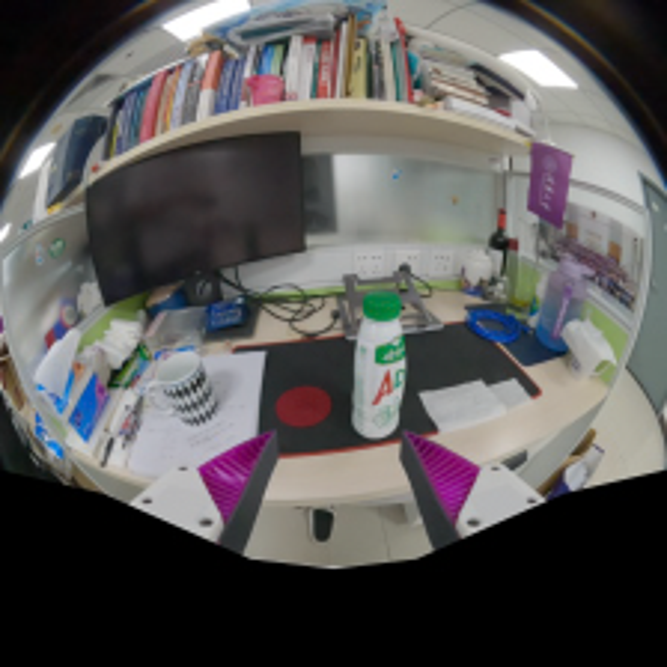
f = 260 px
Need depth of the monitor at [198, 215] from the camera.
491 mm.
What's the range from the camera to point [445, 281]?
Maybe 772 mm.
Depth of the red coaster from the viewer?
Somewhere near 406 mm.
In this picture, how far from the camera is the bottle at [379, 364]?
Its depth is about 280 mm.
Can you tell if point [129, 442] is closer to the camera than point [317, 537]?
yes
